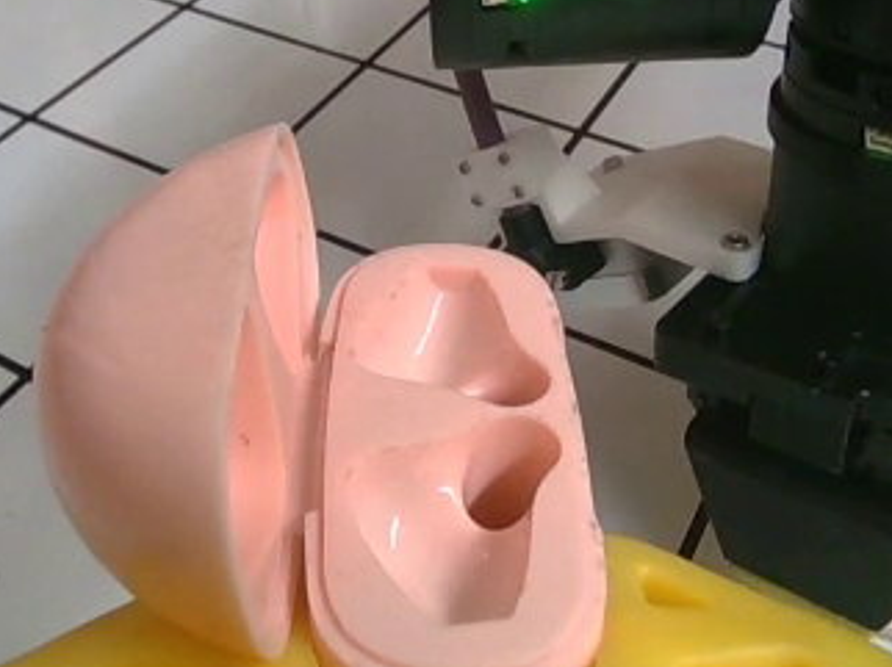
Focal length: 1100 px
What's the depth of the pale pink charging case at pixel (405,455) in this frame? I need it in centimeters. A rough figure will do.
8 centimeters, roughly.

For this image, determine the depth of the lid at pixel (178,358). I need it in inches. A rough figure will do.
I'd say 3 inches.

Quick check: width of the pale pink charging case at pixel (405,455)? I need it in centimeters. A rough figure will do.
Maybe 4 centimeters.

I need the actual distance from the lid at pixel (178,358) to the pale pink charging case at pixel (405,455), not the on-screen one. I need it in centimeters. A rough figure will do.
The distance is about 2 centimeters.

